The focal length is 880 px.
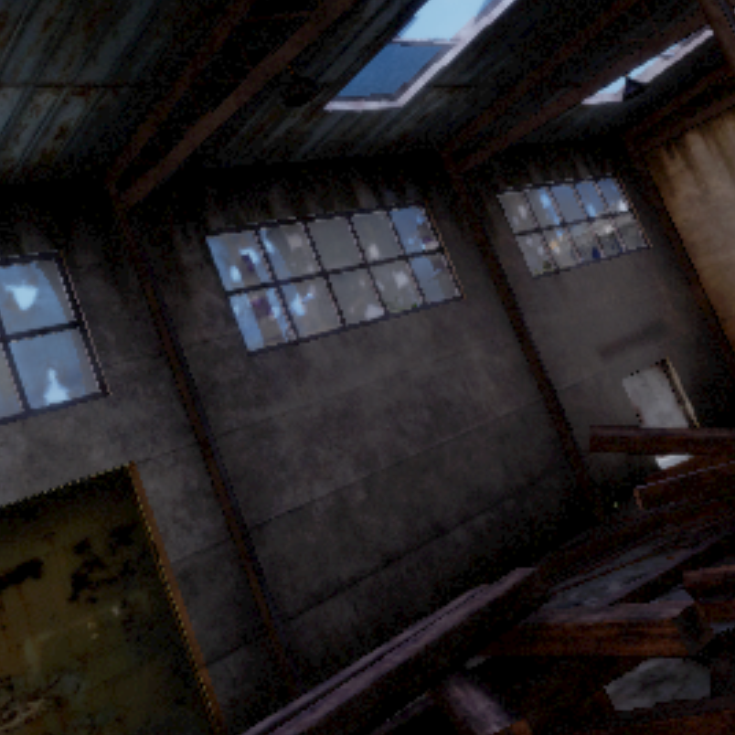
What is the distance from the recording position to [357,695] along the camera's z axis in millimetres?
5301

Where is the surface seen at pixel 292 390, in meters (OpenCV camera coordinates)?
(-1.23, 0.33, 13.38)

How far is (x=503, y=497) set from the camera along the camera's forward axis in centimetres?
1596

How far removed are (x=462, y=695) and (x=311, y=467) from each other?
26.3 ft

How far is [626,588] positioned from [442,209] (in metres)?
8.44

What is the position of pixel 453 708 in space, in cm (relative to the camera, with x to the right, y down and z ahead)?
(44, 190, 514)

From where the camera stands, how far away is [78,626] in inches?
405

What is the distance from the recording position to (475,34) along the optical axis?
44.5 ft

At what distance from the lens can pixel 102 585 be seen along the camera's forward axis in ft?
34.9

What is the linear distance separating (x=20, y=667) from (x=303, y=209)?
8.38 metres

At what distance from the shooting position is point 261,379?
1304 centimetres

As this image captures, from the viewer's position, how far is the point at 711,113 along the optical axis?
22269mm

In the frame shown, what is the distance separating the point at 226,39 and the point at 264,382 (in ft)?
16.8

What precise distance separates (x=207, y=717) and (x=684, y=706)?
7396 millimetres

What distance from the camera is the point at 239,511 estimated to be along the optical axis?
38.6 ft

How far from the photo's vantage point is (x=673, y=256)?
23528mm

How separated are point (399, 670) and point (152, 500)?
641 cm

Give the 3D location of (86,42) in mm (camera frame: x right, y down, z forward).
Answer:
(-3092, -3549, 9069)
